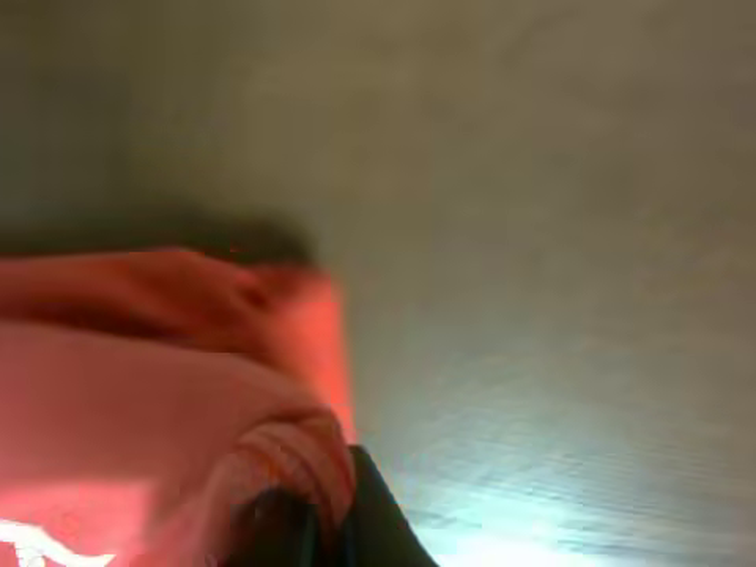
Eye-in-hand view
(1) How much more forward travel do the fingers need to be level with the cloth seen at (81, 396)? In metres, please. Leave out the unit.
Solution: 0.062
(2) How far laterally do the gripper fingers have to travel to be aligned with the cloth? In metres, please.
Solution: 0.080 left
